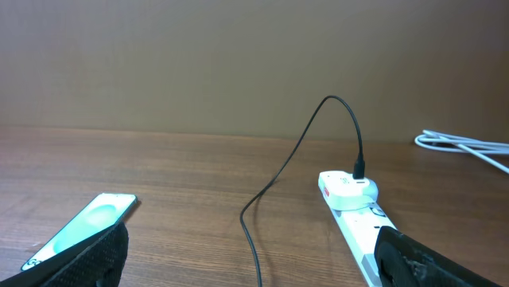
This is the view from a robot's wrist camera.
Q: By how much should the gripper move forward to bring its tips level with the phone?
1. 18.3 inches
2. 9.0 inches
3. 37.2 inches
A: 2
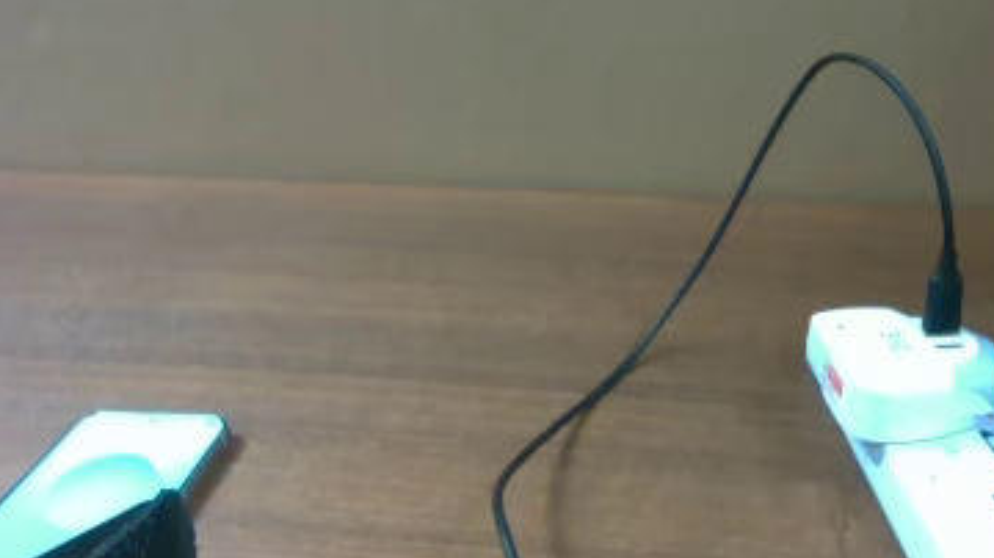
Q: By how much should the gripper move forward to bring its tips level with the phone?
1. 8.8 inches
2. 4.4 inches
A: 1
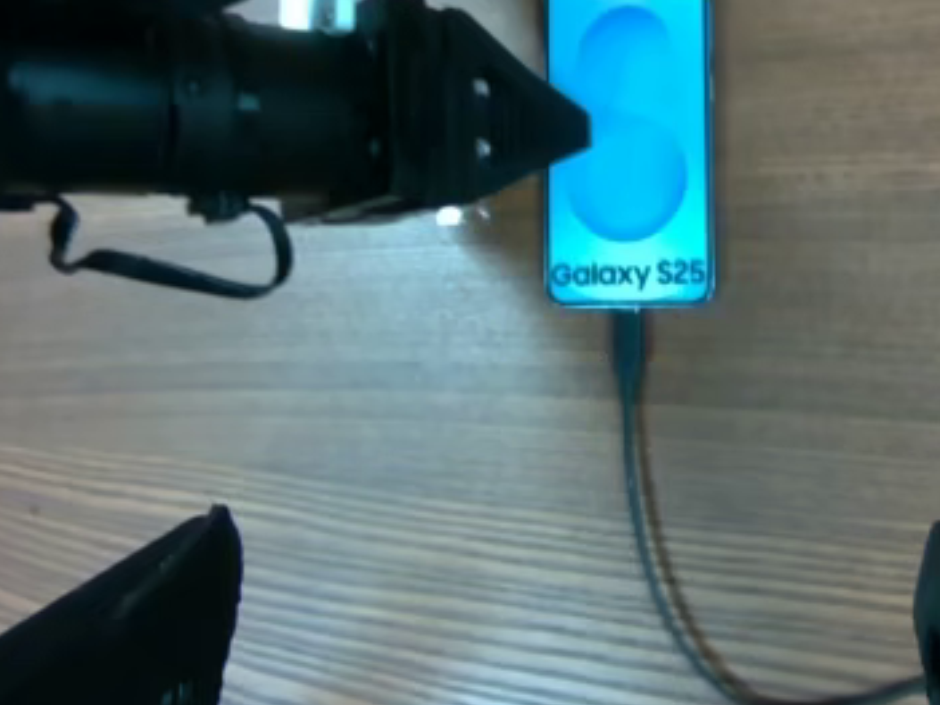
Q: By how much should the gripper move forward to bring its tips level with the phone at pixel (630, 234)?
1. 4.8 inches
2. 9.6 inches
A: 2
